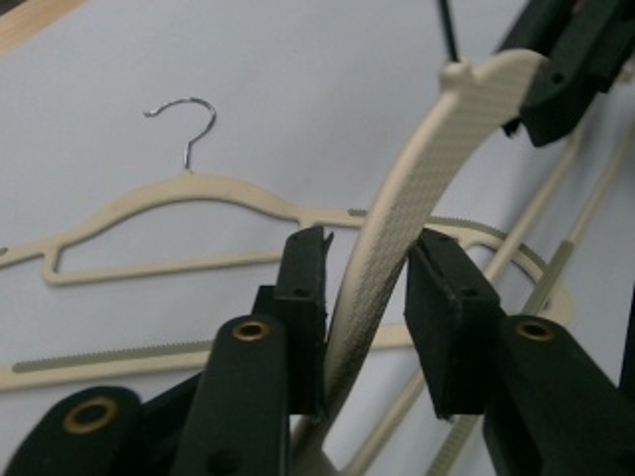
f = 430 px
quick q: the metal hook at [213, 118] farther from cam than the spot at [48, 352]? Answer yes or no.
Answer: yes
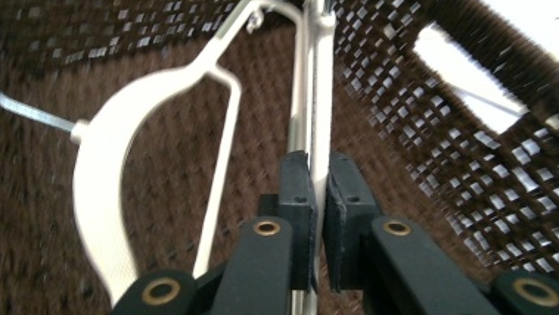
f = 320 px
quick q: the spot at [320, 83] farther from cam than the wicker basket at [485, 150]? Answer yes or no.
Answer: no
